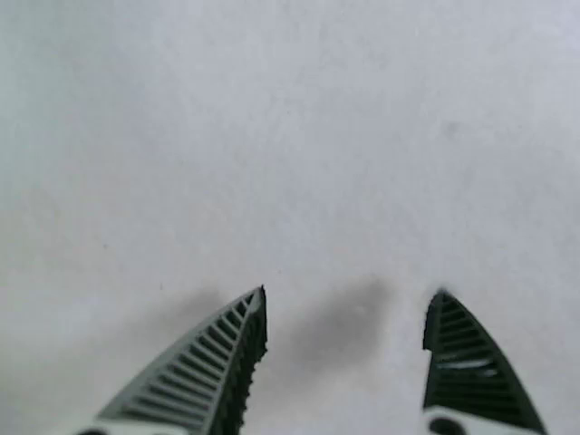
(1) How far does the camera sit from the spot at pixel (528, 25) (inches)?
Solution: 5.8 inches.
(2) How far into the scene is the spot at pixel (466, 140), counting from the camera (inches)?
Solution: That's 5.7 inches.
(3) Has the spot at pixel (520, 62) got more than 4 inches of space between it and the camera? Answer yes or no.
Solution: Yes.
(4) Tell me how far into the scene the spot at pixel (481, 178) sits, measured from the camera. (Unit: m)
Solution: The depth is 0.145 metres.
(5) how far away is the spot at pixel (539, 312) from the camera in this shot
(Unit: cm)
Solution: It's roughly 14.4 centimetres from the lens.
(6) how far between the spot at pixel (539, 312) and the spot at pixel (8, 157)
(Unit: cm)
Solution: The distance is about 18.9 centimetres.
